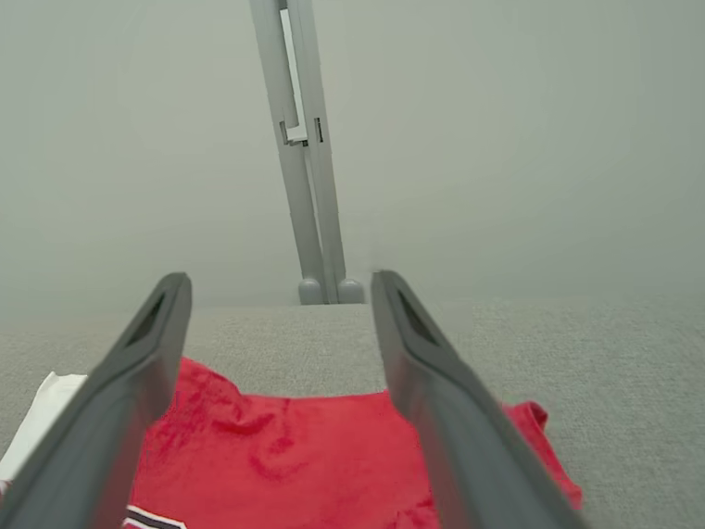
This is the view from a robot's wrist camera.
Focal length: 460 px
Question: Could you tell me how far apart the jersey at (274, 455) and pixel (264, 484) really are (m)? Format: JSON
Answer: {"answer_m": 0.019}

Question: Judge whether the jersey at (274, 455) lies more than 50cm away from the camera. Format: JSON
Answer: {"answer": false}

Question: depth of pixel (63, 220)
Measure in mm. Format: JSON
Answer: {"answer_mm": 761}

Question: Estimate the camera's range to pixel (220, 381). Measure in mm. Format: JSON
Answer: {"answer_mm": 288}

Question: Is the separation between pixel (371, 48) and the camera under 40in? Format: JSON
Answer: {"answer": true}

